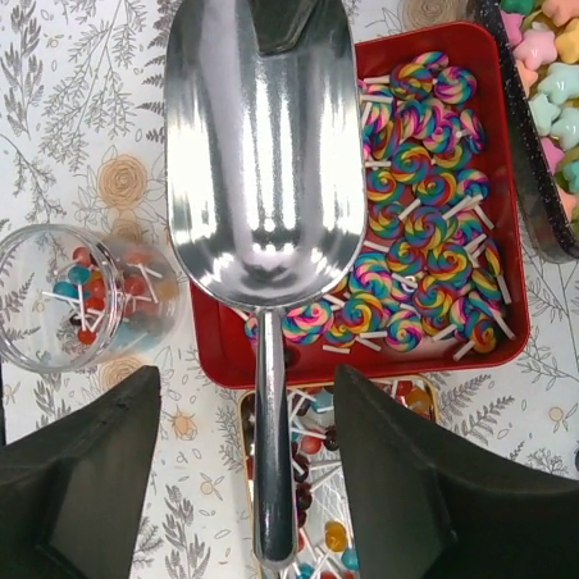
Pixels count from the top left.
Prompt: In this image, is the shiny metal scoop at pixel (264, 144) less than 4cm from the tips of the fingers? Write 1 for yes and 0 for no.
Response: 0

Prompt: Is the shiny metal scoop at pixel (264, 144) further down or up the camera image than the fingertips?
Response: up

